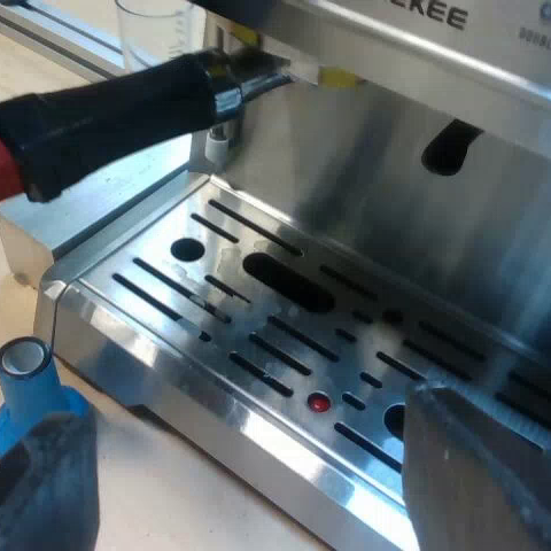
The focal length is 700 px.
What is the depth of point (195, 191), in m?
0.422
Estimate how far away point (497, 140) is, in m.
0.301
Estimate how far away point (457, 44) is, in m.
0.172
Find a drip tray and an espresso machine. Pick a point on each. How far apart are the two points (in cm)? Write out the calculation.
Drip tray: at (265, 341), depth ≈ 34.6 cm
Espresso machine: at (370, 238), depth ≈ 37.7 cm
Offset across the image ≈ 7.8 cm
Depth offset = 37.7 - 34.6 = 3.1 cm
Straight-line distance = √(offset across the image² + depth offset²) = √(7.8² + 3.1²) = 8.4 cm
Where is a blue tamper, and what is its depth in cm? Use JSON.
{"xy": [33, 390], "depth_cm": 31.7}
